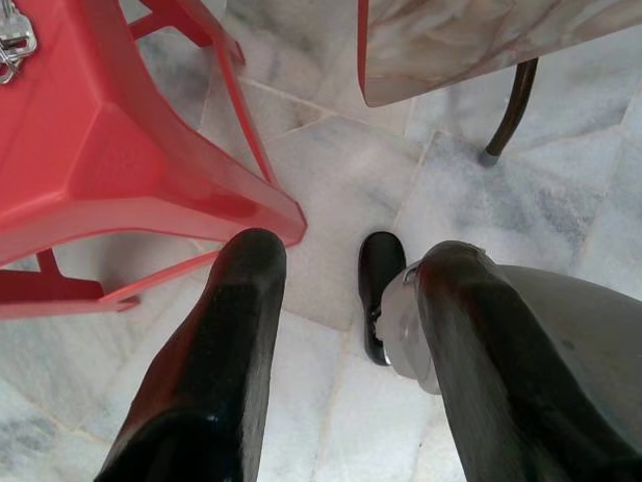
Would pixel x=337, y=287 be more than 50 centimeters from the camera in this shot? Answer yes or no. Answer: yes
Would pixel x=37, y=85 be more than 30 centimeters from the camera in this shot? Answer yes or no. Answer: no
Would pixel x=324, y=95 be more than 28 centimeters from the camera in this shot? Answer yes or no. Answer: yes
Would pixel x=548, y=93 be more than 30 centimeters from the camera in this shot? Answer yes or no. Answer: yes
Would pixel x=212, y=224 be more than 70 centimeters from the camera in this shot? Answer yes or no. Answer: no
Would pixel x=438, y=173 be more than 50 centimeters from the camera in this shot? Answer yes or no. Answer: yes
